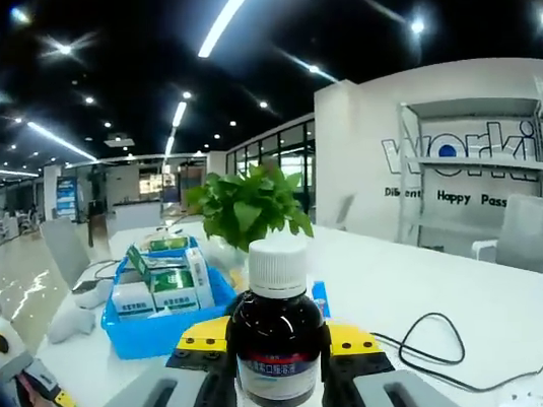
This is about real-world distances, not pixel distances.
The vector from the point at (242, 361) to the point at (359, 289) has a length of forty-four centimetres.
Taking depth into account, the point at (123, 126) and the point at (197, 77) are three hundred four centimetres apart.
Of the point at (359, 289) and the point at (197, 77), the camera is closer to the point at (359, 289).
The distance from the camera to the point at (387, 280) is forty-seven centimetres.
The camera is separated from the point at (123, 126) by four hundred thirty-nine centimetres.
